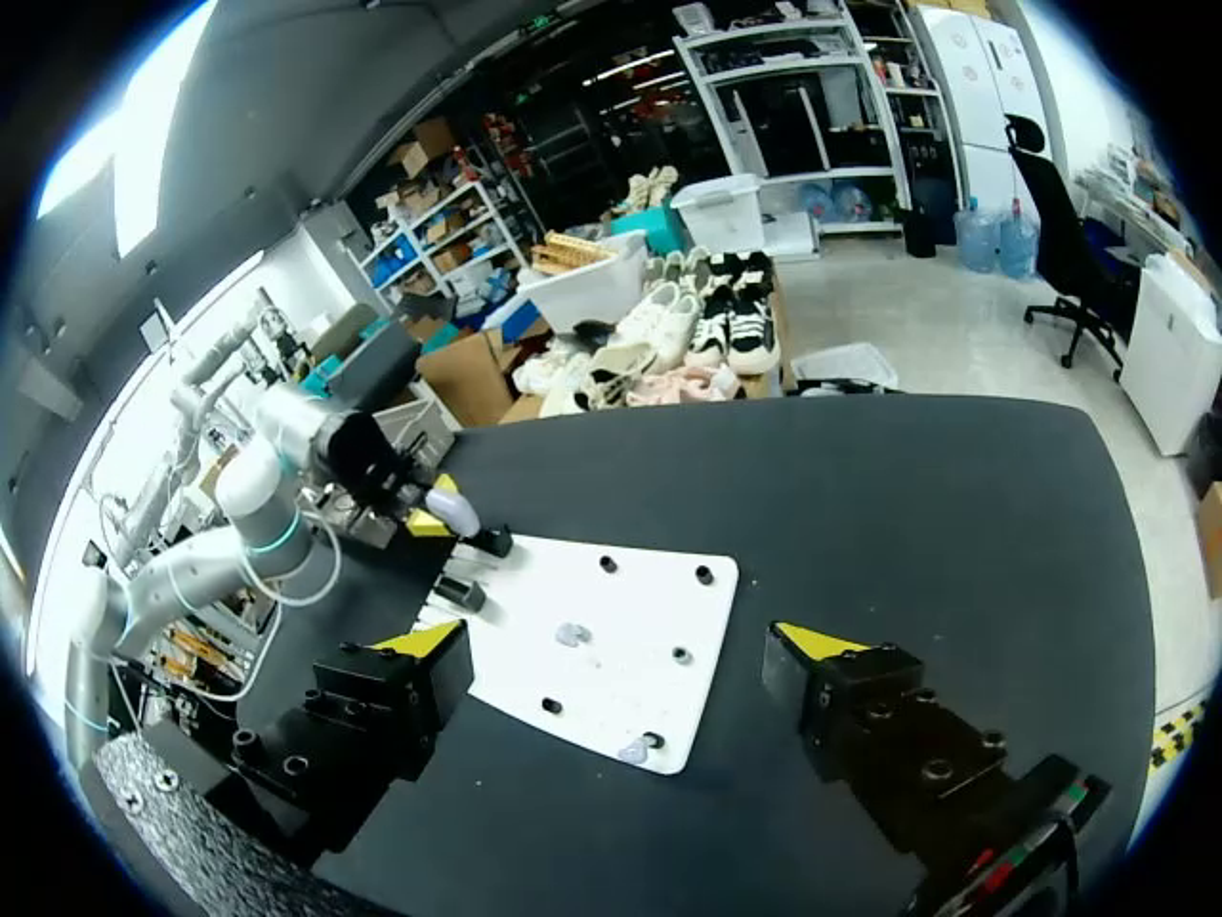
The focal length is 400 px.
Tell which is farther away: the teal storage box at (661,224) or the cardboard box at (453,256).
the cardboard box
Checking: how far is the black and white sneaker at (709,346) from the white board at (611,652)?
74.2 cm
